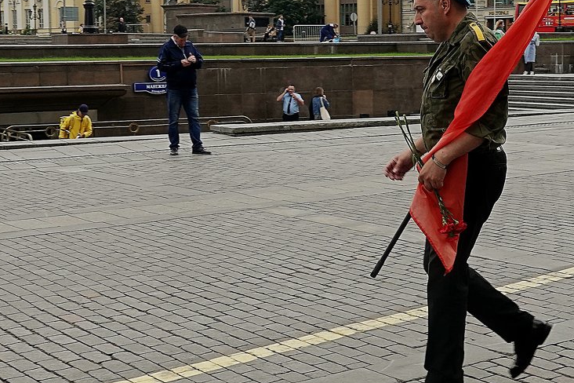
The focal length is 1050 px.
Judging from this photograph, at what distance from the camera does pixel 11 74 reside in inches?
924

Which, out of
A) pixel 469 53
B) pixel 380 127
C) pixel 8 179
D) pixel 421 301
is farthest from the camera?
pixel 380 127

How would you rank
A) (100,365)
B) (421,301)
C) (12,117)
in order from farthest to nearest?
(12,117)
(421,301)
(100,365)

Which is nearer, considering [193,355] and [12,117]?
[193,355]

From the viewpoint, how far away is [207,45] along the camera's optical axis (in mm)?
28946

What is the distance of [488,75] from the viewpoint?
420 cm

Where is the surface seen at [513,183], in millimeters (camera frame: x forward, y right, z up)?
(11588, 2496, 90)

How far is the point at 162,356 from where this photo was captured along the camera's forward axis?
5.33 metres

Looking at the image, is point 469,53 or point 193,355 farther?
point 193,355

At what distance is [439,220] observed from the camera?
4384 millimetres

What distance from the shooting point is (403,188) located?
37.0 feet

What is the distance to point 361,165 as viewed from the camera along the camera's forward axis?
44.6ft

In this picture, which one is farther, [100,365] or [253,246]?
[253,246]

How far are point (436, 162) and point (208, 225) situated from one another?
202 inches

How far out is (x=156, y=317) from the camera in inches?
242

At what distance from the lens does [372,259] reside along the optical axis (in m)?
7.65

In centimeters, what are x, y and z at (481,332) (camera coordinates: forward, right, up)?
(566, 104, -75)

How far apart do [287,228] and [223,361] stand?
3837 millimetres

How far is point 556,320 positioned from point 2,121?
1969 cm

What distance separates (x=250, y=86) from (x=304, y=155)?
36.6 feet

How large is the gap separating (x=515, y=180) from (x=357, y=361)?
7026 mm

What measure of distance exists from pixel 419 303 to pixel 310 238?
7.54ft

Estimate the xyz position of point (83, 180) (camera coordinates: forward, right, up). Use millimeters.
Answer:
(12442, -2386, 126)
